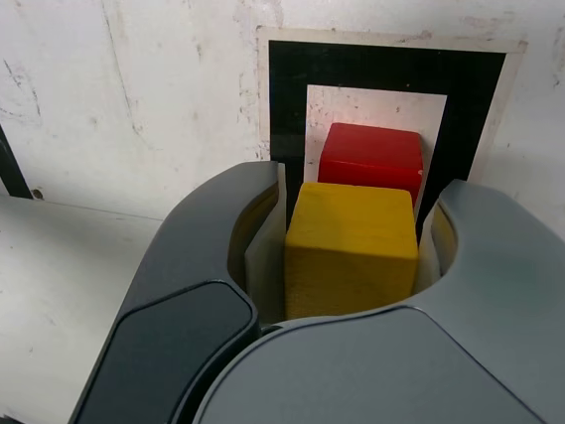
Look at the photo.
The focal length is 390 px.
[request] Could you check which is nearer to the camera, the point at x=393, y=167 or the point at x=139, y=244? Answer in JSON.
[reply] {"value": "point at x=393, y=167"}
[request] Need the farther of the red block seen at x=371, y=152 and the point at x=92, y=142 from the camera. Answer in JSON.
[reply] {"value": "point at x=92, y=142"}
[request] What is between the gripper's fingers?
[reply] It is a yellow block.
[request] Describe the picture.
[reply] A grey gripper has its fingers around a yellow block, with a red block just beyond it on a scuffed white surface marked with a black square outline.
[request] Work out how far the point at x=72, y=64 is from the camera's viewpoint. I need it in centimeters. Answer in JSON.
[reply] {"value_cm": 19.6}
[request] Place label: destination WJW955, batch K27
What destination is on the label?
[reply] The destination on the label is WJW955.
[request] Say the depth of the point at x=9, y=57. I need it in centimeters. Answer in JSON.
[reply] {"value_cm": 20.2}
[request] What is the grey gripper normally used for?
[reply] It is normally used for grasping and holding objects.
